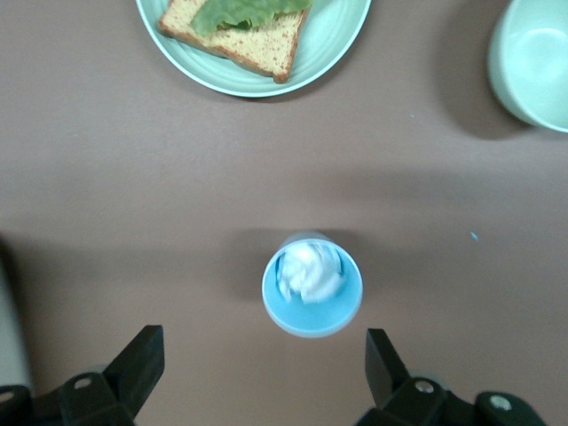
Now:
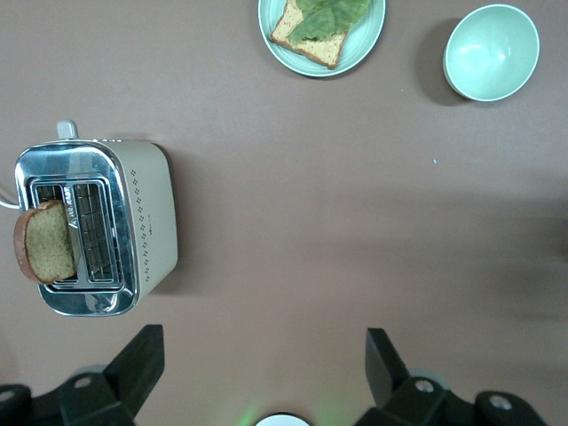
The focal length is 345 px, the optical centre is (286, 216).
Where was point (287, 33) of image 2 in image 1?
[189, 16]
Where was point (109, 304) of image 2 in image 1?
out of view
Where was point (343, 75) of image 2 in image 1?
[303, 93]
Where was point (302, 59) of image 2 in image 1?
[227, 65]
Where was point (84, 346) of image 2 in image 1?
out of view
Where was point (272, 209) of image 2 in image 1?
[195, 327]
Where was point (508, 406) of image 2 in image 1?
on the gripper
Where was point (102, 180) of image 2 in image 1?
out of view
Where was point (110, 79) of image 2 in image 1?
out of view
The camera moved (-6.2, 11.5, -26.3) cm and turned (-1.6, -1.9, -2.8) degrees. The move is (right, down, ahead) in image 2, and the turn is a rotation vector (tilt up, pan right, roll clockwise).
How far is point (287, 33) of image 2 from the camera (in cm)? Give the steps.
Same point in image 1: (189, 16)
Lens distortion: small
Corrected for the turn = (189, 16) rotated by (1.6, 1.9, 2.8) degrees = (210, 0)
Shift in x = 210 - 287 = -77 px
Pixels from centre = 210 - 286 = -76 px
Depth = (focal length · move right - pixels from centre · move ahead) / shift = (345 · (-6.2) - (-76) · (-26.3)) / (-77) = (-2139 - 1998.8) / (-77) = -4137.8 / (-77) = 53.7 cm
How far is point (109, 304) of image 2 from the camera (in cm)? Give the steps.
Same point in image 1: out of view, so can't triangulate
Depth ≈ 49.6 cm
